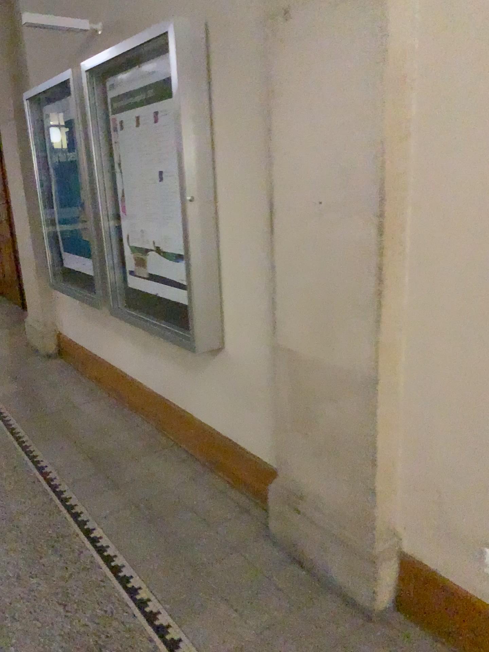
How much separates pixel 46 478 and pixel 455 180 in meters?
2.49

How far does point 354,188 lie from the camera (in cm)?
168

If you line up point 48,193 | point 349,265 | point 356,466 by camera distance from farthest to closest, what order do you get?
1. point 48,193
2. point 356,466
3. point 349,265

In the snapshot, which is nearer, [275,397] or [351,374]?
[351,374]

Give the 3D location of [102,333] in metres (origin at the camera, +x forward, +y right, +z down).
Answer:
(4.14, -1.09, 0.11)

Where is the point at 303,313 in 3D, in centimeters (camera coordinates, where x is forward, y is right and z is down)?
(199, 22, -2)

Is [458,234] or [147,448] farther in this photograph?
[147,448]

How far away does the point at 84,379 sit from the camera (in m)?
4.36

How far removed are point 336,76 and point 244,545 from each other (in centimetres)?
187

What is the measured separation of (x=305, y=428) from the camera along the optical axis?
210 cm

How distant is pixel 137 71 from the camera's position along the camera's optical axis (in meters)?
2.79

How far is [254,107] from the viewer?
7.17ft

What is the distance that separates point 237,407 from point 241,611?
98cm

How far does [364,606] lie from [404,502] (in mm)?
440

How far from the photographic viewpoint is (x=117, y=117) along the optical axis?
3023mm

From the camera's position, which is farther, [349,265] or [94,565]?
[94,565]

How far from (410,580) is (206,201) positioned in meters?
1.75

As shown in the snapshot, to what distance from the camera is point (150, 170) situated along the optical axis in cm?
287

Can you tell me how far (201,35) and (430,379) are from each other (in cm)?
171

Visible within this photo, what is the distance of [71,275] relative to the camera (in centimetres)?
429

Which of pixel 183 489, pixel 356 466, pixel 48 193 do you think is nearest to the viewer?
pixel 356 466

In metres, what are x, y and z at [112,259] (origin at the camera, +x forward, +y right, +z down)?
(3.37, -0.82, -0.37)

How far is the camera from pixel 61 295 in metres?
4.68
